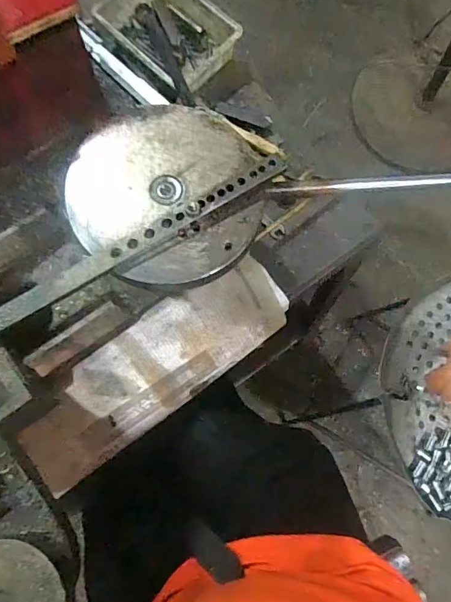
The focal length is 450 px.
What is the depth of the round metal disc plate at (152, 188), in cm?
44.2
